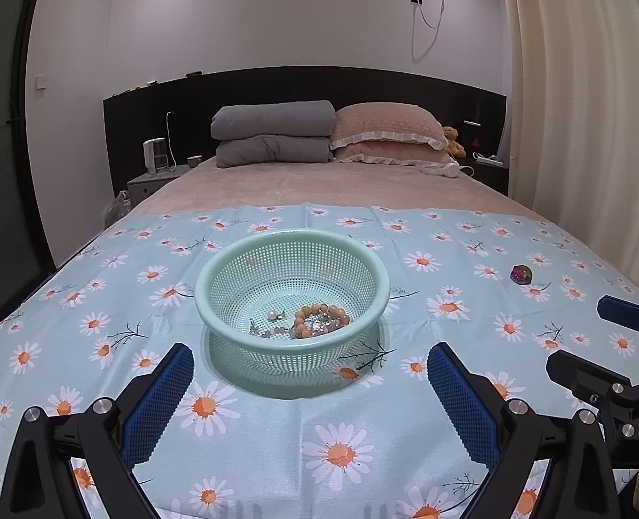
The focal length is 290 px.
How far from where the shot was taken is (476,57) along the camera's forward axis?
59.50 inches

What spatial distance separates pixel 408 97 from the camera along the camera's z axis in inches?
64.19

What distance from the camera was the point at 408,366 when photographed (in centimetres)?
28.6

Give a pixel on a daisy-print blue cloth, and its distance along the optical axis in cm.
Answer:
(310, 432), 21.5 cm

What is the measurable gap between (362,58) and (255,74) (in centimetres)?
70.4

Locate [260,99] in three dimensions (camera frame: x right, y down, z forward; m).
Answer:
(-0.363, -1.009, 1.607)

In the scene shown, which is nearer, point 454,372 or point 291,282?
point 454,372

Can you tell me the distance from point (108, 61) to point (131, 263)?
2145 mm

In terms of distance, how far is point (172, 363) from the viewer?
86 millimetres

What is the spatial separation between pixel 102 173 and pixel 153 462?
2237 mm

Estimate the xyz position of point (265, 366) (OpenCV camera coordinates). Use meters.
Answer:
(-0.055, 0.112, 0.285)

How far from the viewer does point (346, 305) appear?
0.37 meters

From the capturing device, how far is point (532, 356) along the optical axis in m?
0.28

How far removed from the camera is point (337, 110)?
1.67m

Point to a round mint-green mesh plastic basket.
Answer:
(234, 268)

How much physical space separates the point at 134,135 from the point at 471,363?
88.98 inches

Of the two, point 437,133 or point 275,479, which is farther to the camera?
point 437,133

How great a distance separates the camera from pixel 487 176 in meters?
1.58

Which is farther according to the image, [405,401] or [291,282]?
[291,282]
